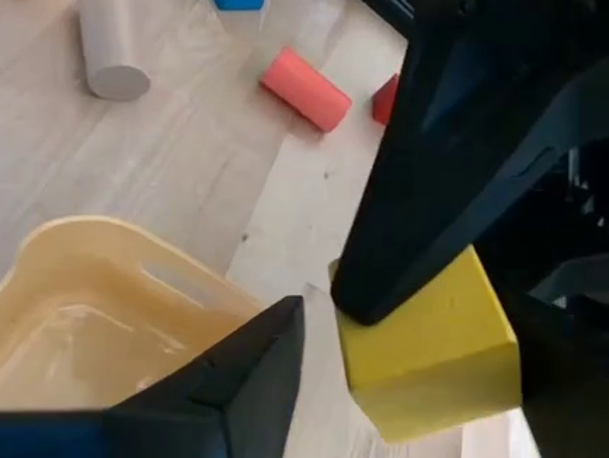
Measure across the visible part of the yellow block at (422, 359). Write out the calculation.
Actual size ≈ 3.0 cm
Opposite edges: (353, 393), (506, 319)
Size in pixels = √((506 - 353)² + (393 - 319)²) = 170 px
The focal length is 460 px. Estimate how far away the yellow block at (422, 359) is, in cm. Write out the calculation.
Depth = focal length · actual size / size in pixels = 460 · 3.0 / 170 = 8.1 cm
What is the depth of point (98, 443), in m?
0.036
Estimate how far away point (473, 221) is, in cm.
8.3
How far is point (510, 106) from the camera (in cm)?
8.6
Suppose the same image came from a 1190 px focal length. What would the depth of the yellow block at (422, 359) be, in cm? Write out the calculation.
Depth = focal length · actual size / size in pixels = 1190 · 3.0 / 170 = 21.0 cm
